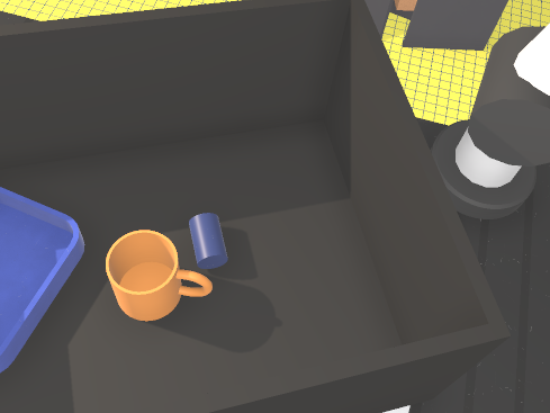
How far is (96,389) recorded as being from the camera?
671 millimetres

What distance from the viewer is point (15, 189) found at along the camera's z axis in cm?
77.9

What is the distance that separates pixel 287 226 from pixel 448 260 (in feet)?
0.863

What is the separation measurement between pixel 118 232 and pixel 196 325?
0.488 ft

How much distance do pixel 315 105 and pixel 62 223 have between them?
0.345 metres

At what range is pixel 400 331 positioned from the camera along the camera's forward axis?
71.2 centimetres

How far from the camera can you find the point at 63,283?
723mm

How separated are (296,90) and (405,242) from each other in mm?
256

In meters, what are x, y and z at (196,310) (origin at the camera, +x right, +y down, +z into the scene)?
(-0.088, 0.116, 0.721)

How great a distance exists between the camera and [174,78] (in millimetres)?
721

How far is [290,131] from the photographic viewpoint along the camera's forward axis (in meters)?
0.852

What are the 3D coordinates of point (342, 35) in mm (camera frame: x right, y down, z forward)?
(78, -197, 725)

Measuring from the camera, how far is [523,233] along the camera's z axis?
0.804m

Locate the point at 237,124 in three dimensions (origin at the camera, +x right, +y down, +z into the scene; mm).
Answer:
(-48, -107, 827)

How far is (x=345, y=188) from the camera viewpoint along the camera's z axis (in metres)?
0.814

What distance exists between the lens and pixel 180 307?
28.38 inches

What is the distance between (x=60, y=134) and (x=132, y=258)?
0.576ft
